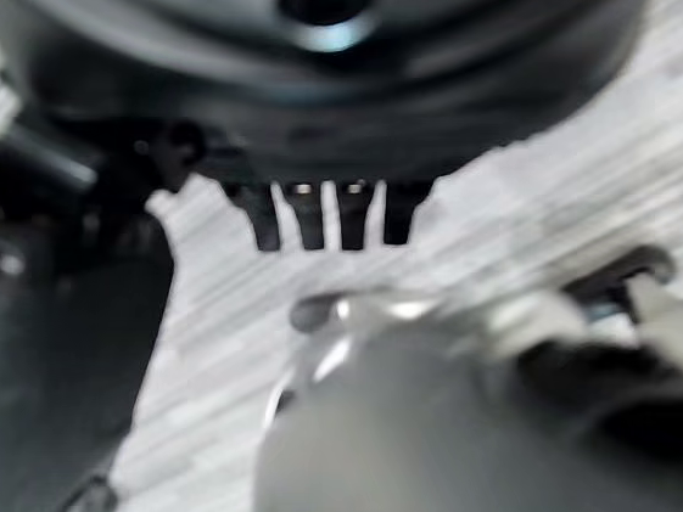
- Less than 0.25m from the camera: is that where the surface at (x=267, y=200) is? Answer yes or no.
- yes
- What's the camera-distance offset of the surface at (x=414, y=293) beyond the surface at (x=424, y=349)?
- 0.427m
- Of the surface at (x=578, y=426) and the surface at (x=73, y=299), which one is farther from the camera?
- the surface at (x=578, y=426)
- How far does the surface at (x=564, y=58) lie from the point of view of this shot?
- 0.052m
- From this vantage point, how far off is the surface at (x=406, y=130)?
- 0.063m
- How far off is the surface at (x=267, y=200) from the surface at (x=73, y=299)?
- 0.072m
